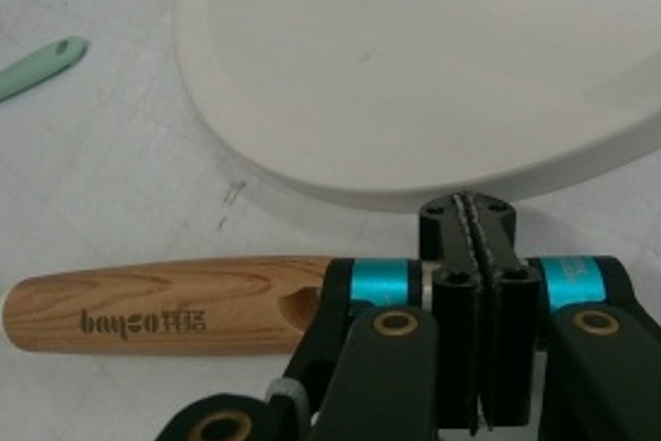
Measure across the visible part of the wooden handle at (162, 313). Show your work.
True size ≈ 2.2 cm
Edge pixels: (162, 263), (162, 355)
Size in the image = 355 - 263 = 92 px
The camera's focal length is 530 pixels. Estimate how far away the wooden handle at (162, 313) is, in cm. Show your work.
Distance = focal length * true size / size in the image = 530 * 2.2 / 92 = 12.7 cm
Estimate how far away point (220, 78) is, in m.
0.153
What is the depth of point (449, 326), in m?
0.070
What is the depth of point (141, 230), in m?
0.166
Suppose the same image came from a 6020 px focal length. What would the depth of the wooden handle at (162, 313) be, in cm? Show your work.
Distance = focal length * true size / size in the image = 6020 * 2.2 / 92 = 144.0 cm
